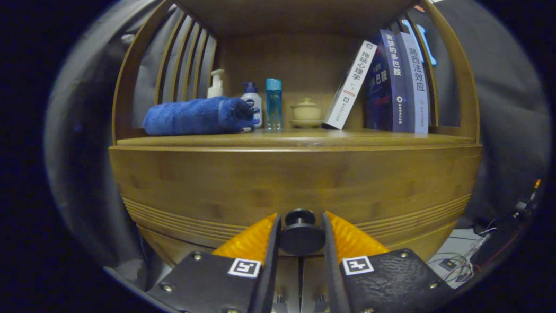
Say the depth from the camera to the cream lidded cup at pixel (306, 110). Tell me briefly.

Close to 379 mm.

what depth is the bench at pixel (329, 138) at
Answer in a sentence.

It's about 143 mm away.

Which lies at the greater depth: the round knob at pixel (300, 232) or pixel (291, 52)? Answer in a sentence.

That would be pixel (291, 52).

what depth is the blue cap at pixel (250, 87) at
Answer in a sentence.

It's 410 mm away.

